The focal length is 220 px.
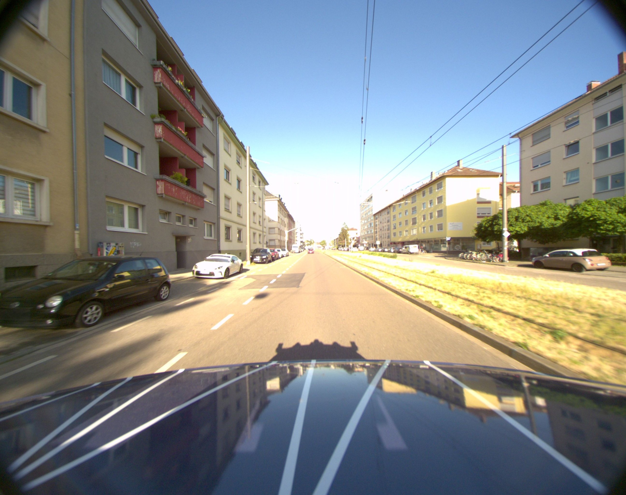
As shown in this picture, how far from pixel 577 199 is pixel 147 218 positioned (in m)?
36.7

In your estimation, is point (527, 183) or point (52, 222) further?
point (527, 183)

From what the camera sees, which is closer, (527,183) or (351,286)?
(351,286)

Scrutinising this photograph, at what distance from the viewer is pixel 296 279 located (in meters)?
11.8

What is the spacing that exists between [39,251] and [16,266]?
77 centimetres

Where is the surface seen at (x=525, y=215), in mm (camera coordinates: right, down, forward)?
(19939, -3218, 20738)

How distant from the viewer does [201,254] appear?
17.2 metres

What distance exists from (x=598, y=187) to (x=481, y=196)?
23192 millimetres

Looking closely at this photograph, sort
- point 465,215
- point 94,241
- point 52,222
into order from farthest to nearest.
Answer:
point 465,215
point 94,241
point 52,222

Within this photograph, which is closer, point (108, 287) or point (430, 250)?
point (108, 287)

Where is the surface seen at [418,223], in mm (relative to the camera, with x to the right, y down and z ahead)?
(25794, -6490, 54287)

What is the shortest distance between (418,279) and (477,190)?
44776 mm

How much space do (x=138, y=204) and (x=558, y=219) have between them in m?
34.2

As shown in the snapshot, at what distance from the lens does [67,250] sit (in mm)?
8073

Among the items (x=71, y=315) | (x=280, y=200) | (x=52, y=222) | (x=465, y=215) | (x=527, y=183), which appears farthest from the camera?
(x=280, y=200)

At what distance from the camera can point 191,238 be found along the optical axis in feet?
52.6

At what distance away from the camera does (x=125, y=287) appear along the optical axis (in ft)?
18.3

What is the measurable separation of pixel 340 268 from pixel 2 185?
1499 centimetres

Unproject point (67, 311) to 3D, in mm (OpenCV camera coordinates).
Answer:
(-4843, 1215, 4319)

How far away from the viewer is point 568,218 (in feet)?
55.8

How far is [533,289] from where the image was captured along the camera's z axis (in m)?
6.69

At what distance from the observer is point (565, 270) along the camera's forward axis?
15.0 meters

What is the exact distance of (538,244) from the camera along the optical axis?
2543 cm
